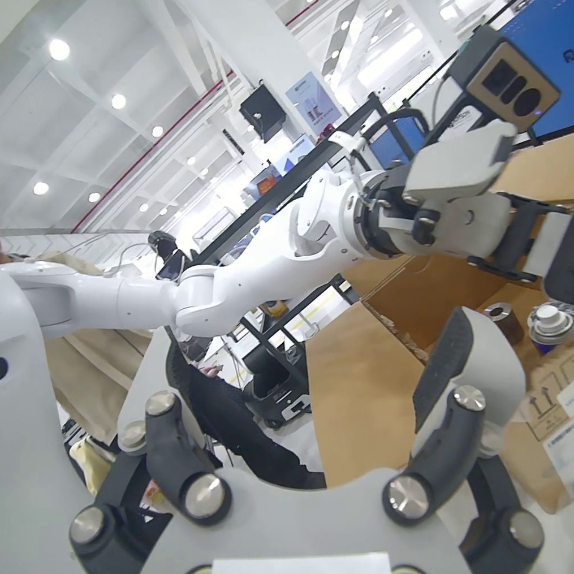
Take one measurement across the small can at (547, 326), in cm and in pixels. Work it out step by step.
Real size ~ 3.8 cm
Endpoints: (531, 337), (567, 313)
Apparent size = sqrt((567 - 531)**2 + (337 - 313)**2) = 43 px
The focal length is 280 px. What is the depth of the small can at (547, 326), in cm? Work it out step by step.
Distance from the camera = focal length * real size / apparent size = 280 * 3.8 / 43 = 24.7 cm
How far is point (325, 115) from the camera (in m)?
3.56
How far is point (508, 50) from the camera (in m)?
0.14
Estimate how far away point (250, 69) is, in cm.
346.1
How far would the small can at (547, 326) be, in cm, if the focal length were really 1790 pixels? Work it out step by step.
Distance from the camera = focal length * real size / apparent size = 1790 * 3.8 / 43 = 158.2 cm
